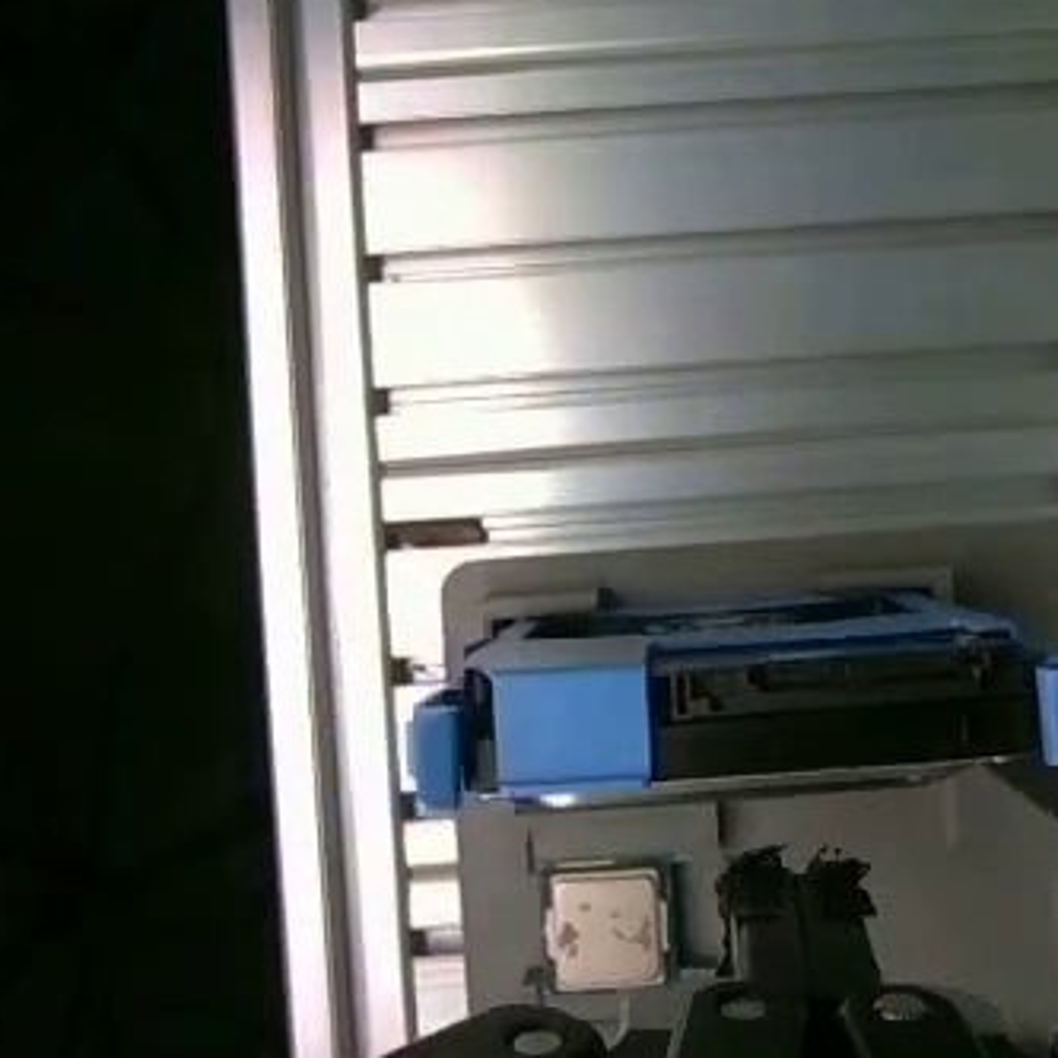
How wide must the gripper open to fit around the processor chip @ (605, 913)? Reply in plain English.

Probably around 0.033 m.

